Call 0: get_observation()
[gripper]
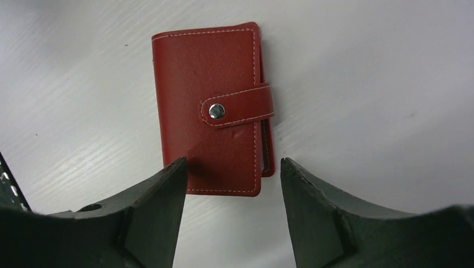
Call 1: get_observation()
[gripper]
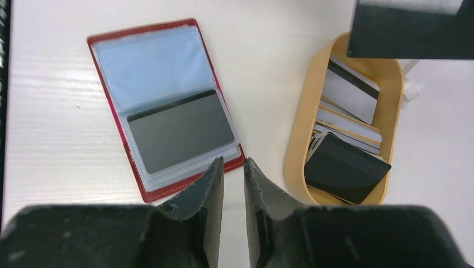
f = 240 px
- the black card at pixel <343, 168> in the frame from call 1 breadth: 55 mm
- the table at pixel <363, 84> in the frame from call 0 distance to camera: 147 mm
